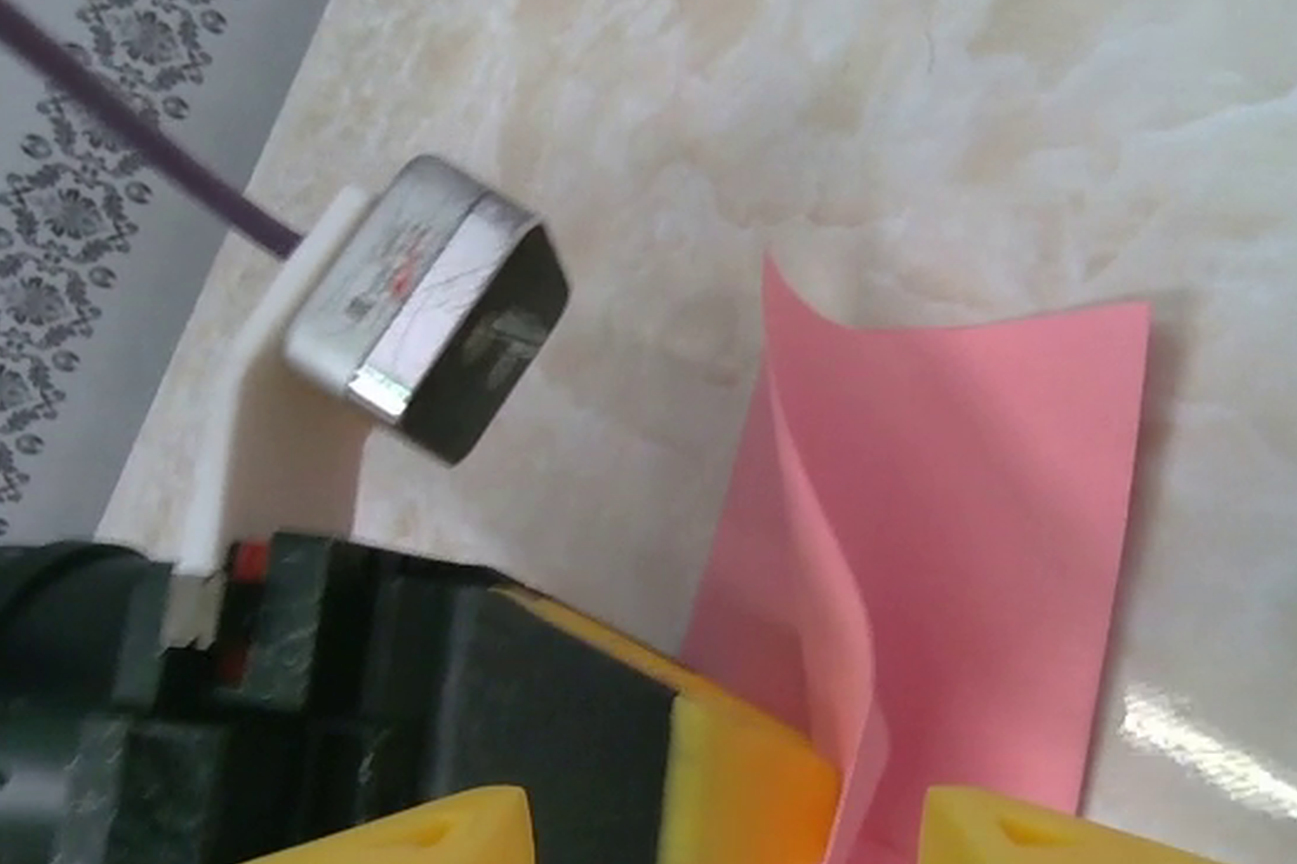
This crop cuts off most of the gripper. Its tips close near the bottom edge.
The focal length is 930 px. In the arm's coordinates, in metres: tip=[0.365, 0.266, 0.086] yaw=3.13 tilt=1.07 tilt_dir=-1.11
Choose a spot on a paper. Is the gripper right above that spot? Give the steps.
Paper: pixel (982, 474)
Spot straight below the gripper: (1035, 862)
Offset right in the picture: about 0.001 m
Offset up in the picture: about 0.067 m
Picture right, in the arm's axes = (cos(yaw), sin(yaw)) = (cos(3.13), sin(3.13)) = (-1.000, 0.012)
Picture up, in the arm's axes = (-sin(yaw), cos(yaw)) = (-0.012, -1.000)
Move = offset right * picture right + offset up * picture up = 0.001 * (-1.000, 0.012) + 0.067 * (-0.012, -1.000) = (-0.002, -0.067) m
Goal = tip + move = (0.365, 0.266) + (-0.002, -0.067) = (0.363, 0.199) m
Length of the move = sqrt((-0.002)^2 + (-0.067)^2) = 0.067 m
Lined up (within 0.02 m)? 0.067 >= 0.02, so no
